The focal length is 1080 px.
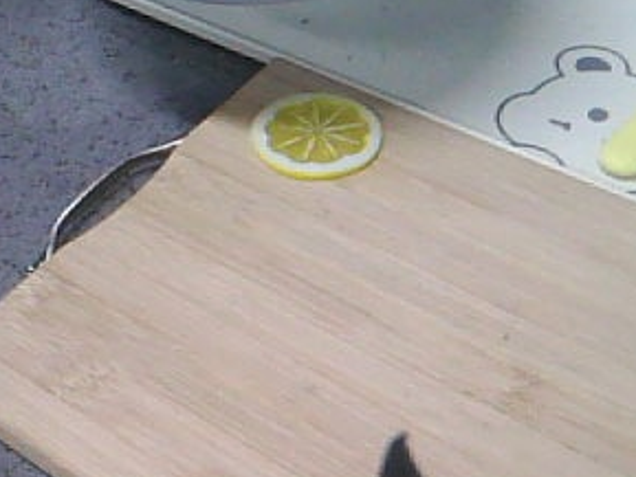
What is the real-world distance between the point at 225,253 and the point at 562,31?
0.794ft

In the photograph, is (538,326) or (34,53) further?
(34,53)

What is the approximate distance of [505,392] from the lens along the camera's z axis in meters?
0.402

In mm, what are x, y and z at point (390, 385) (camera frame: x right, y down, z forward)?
(26, 54, 401)

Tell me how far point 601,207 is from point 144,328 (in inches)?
7.84

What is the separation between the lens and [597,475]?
1.244 feet

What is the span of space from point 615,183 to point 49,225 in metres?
0.251

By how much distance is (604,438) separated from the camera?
0.390 m

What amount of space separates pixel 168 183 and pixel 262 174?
0.137ft

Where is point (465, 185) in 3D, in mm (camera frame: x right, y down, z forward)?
(62, -22, 478)

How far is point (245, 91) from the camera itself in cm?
51.7

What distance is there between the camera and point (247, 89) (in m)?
0.519

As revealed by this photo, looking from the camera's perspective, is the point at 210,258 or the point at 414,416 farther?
the point at 210,258

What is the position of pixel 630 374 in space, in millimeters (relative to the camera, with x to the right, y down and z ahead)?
(112, 50, 411)

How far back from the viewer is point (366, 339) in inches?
16.37

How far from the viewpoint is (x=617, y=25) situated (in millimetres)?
590

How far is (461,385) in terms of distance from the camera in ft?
1.323

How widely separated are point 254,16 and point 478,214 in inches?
7.51

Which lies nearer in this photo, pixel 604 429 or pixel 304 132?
pixel 604 429

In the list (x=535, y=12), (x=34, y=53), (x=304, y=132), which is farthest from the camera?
(x=535, y=12)

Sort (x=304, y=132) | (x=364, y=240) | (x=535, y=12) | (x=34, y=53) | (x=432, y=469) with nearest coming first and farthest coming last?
(x=432, y=469), (x=364, y=240), (x=304, y=132), (x=34, y=53), (x=535, y=12)

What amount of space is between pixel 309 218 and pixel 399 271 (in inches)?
1.81

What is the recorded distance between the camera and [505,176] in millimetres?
484
